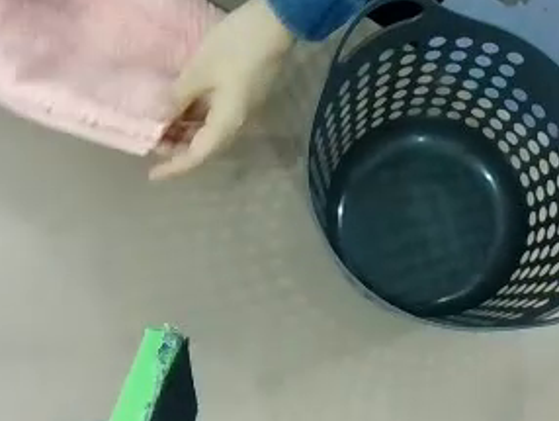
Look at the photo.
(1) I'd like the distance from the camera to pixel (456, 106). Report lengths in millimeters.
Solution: 657 millimeters
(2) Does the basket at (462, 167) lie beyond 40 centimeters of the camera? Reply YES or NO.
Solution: YES
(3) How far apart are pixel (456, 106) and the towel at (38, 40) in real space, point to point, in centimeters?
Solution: 41.6 centimeters
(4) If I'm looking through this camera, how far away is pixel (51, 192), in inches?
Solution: 28.2 inches
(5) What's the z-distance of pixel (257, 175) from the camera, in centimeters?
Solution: 71.7 centimeters
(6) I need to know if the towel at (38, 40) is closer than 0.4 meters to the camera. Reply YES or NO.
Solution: NO
